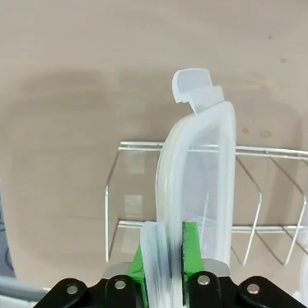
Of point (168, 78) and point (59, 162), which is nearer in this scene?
point (168, 78)

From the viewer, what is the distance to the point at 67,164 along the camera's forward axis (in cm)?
30.5

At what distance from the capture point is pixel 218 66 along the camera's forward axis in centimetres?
27.6

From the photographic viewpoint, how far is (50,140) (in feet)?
0.977

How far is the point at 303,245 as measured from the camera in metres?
0.316

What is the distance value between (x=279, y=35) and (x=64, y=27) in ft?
0.692

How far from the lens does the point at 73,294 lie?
0.095 meters

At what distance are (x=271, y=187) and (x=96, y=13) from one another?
0.255m

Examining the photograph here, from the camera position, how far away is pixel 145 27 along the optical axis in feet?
0.875

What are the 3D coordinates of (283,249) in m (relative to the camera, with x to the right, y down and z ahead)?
(0.158, 0.115, 0.331)

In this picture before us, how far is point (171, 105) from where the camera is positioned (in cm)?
28.7

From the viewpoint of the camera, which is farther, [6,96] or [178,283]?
[6,96]

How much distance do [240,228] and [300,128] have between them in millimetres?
130

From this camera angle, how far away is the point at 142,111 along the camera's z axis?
0.290m

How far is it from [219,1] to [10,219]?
328mm

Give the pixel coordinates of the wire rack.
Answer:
(264, 196)

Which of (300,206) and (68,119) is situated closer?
(68,119)

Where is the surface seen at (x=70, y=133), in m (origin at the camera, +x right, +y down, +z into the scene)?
(-0.084, -0.022, 0.296)

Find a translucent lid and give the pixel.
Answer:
[194, 187]
